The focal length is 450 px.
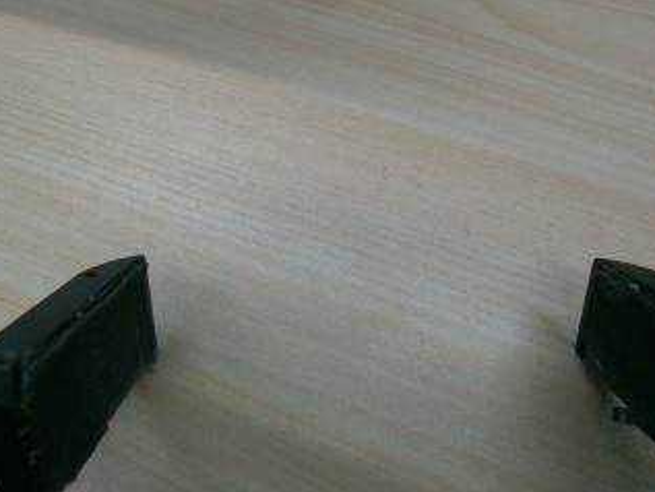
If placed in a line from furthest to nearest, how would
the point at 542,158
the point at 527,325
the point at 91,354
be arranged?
1. the point at 542,158
2. the point at 527,325
3. the point at 91,354

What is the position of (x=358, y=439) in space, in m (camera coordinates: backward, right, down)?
(-0.091, 0.006, 0.039)

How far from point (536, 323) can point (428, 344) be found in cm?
2.6

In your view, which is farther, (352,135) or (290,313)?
(352,135)

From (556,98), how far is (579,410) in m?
0.090

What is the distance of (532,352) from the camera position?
0.100 meters

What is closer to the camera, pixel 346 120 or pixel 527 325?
pixel 527 325

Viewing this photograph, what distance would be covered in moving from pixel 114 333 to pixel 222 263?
40 millimetres

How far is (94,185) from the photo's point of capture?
118 mm

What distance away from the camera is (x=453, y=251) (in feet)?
0.363

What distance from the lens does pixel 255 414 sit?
0.093 metres

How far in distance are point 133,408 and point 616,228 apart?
4.82 inches

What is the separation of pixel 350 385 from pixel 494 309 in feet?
0.125

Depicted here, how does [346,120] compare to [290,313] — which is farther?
[346,120]

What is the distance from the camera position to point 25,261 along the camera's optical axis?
108 mm

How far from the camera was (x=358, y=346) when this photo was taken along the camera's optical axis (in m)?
0.100

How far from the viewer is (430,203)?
0.383 ft

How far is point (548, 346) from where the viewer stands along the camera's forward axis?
10.0 centimetres

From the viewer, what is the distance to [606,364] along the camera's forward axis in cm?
8.1

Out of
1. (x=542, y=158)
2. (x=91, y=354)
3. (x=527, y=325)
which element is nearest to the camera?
(x=91, y=354)

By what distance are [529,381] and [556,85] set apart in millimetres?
91

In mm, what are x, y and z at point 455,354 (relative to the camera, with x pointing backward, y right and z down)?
(-99, 28, 24)

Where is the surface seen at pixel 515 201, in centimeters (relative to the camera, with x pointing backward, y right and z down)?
(-11.7, 4.9, -1.2)
